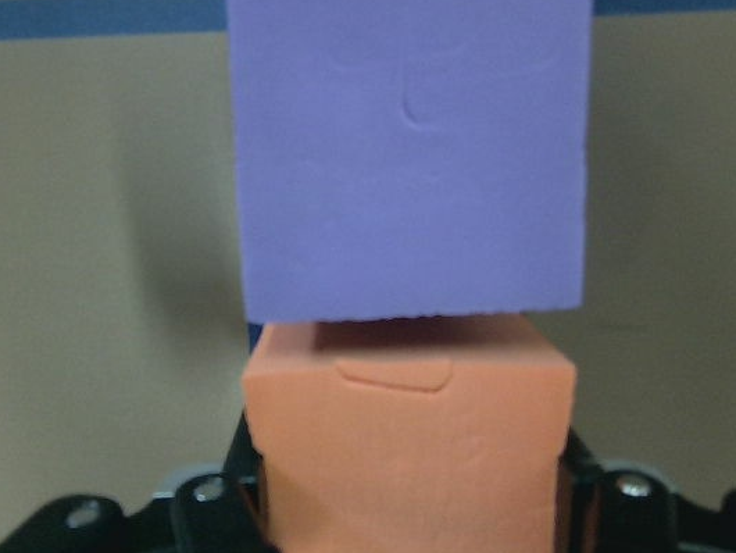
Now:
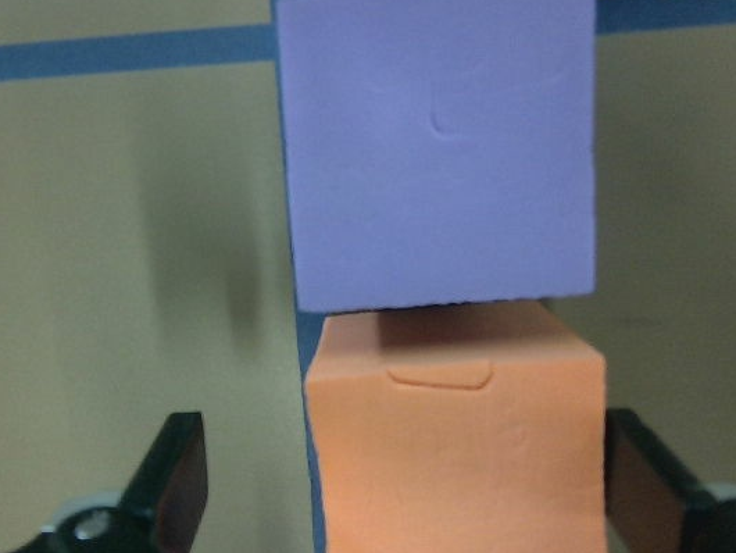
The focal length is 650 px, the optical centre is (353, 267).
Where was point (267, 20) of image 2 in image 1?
out of view
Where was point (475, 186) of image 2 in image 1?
[451, 185]
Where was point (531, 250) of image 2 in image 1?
[512, 259]
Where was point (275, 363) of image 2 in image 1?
[225, 368]
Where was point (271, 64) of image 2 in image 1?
[223, 36]
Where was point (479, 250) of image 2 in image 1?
[454, 258]
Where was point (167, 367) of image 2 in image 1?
[104, 371]
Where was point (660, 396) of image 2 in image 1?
[636, 407]
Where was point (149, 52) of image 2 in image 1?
[85, 17]
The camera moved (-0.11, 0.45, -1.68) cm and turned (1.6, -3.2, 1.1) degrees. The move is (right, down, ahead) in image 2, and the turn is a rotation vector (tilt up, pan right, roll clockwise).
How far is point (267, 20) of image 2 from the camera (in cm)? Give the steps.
In image 1: out of view, so can't triangulate
Depth by eye ≈ 18.2 cm
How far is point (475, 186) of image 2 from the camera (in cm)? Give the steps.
In image 1: (451, 185)
Lens distortion: small
Corrected for the turn = (451, 185) rotated by (-1.6, 3.2, -1.1) degrees = (487, 200)
Parallax in y = 200 - 186 = 14 px
Pixels from centre = 200 - 267 = -67 px
Depth = (focal length × move down - pixels from centre × move ahead) / parallax = (650 × 0.45 - (-67) × (-1.68)) / 14 = (292.5 - 112.56) / 14 = 179.94 / 14 = 12.9 cm
